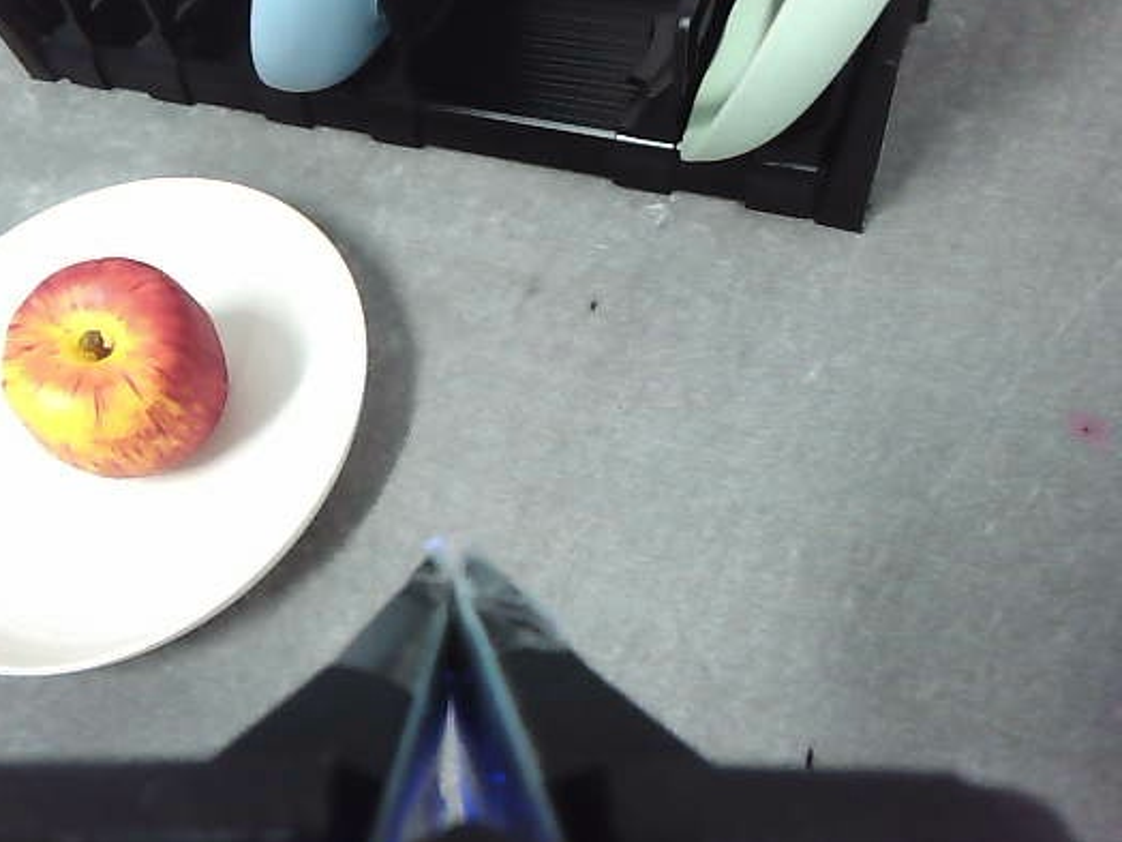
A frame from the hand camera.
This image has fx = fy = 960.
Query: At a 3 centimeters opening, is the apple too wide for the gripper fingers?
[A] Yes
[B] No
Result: A
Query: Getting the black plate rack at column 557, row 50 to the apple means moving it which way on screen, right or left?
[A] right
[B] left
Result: B
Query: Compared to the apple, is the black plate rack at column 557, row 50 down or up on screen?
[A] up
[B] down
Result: A
